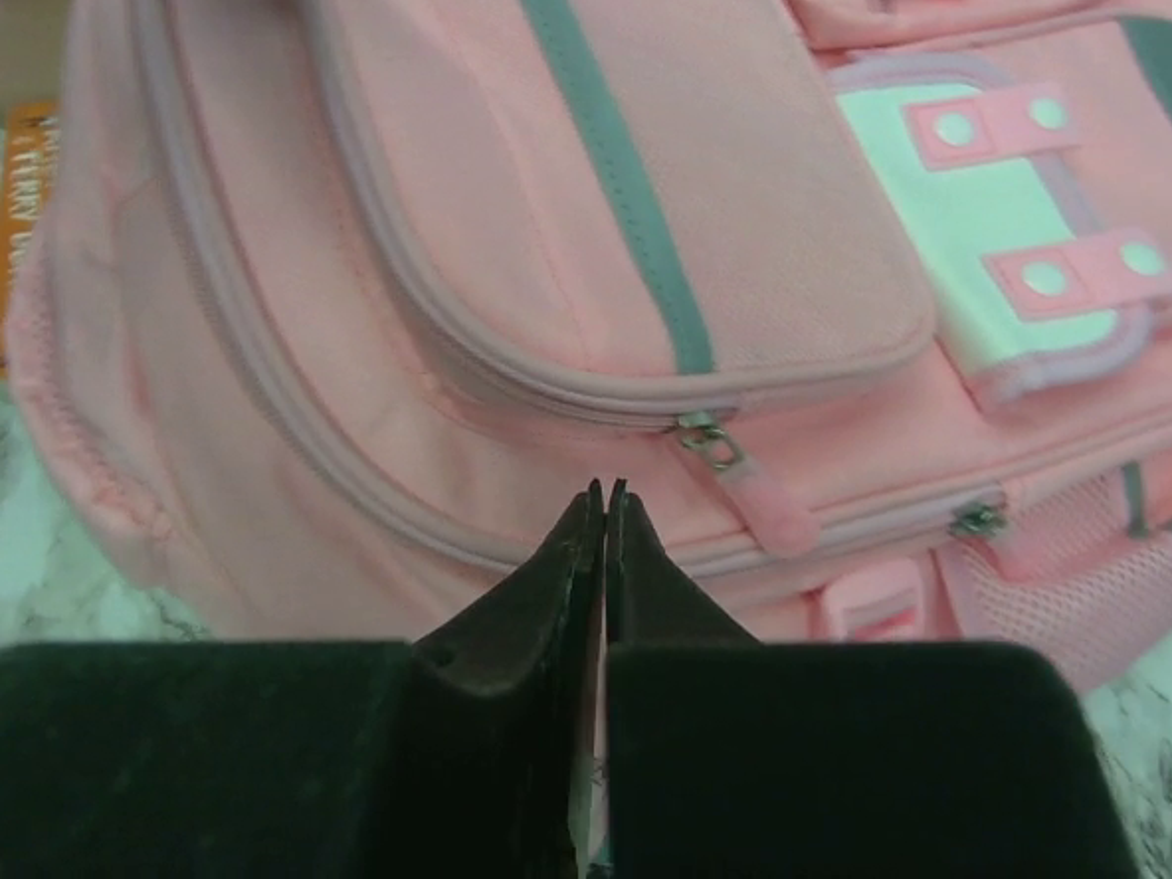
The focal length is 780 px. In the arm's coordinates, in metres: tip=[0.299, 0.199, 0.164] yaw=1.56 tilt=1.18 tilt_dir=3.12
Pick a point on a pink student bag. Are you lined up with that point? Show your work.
Pink student bag: pixel (456, 226)
Where the gripper would land if lowered vertically: (610, 546)
Error right in the image ≈ -0.031 m
Error up in the image ≈ 0.056 m
Image right, in the arm's axes = (cos(yaw), sin(yaw)) = (cos(1.56), sin(1.56)) = (0.011, 1.000)
Image up, in the arm's axes = (-sin(yaw), cos(yaw)) = (-1.000, 0.011)
Move = error right × image right + error up × image up = -0.031 × (0.011, 1.000) + 0.056 × (-1.000, 0.011) = (-0.056, -0.030) m
Target = tip + move = (0.299, 0.199) + (-0.056, -0.030) = (0.243, 0.169) m
Distance to move = √((-0.056)² + (-0.030)²) = 0.064 m
Lined up (within 0.02 m)? 0.064 ≥ 0.02, so no
